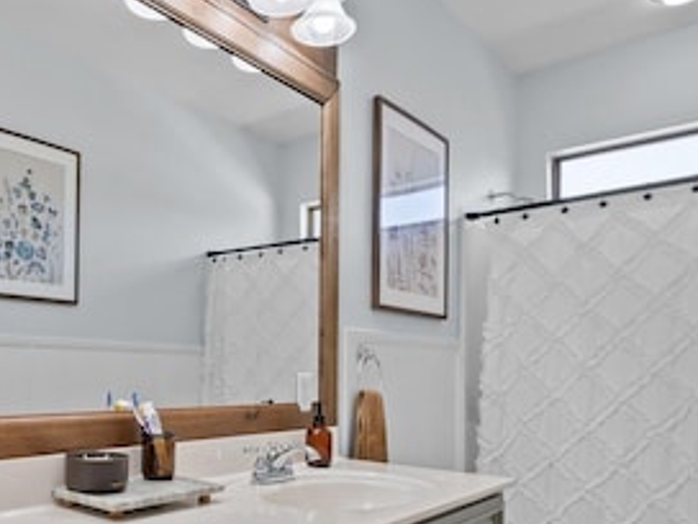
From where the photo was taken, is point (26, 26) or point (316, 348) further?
point (316, 348)

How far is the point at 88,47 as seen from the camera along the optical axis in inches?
54.2

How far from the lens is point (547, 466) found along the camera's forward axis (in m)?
2.68

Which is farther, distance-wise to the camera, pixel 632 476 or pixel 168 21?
pixel 632 476

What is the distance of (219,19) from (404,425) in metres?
1.46

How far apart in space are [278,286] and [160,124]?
1.80 feet

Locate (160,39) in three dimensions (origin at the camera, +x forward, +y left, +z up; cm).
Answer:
(158, 44, 50)

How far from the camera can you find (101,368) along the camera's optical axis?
1.31m

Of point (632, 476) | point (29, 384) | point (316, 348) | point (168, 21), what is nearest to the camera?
point (29, 384)

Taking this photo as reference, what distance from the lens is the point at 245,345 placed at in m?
1.71

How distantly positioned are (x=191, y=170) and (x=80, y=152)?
0.34m

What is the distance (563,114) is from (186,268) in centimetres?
246

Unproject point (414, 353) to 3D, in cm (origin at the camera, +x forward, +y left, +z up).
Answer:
(254, -21, -34)

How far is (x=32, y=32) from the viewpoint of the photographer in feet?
4.11

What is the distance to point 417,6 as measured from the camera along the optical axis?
2.76m

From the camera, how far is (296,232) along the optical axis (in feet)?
6.35

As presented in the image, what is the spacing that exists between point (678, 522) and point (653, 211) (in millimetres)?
1038

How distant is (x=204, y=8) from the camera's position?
5.59 feet

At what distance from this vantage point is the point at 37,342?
3.88ft

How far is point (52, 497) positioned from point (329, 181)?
1.24m

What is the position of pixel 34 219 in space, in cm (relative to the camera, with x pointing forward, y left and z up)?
(120, 59, 8)

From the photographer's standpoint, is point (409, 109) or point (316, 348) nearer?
point (316, 348)

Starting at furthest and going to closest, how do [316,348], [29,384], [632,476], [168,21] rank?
1. [632,476]
2. [316,348]
3. [168,21]
4. [29,384]
